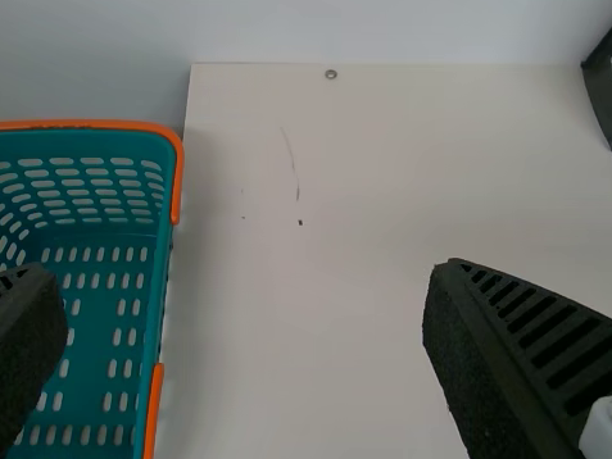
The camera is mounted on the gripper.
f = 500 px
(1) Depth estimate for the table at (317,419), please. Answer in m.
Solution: The camera is 0.412 metres from the table at (317,419).
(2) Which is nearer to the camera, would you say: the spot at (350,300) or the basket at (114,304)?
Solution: That would be the spot at (350,300).
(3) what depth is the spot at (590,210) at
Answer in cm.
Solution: That's 52.6 centimetres.
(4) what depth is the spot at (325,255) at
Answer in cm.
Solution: It's about 48.6 centimetres away.
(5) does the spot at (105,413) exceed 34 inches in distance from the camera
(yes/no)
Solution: no
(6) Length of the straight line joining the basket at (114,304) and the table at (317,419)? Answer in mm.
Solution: Roughly 310 millimetres.
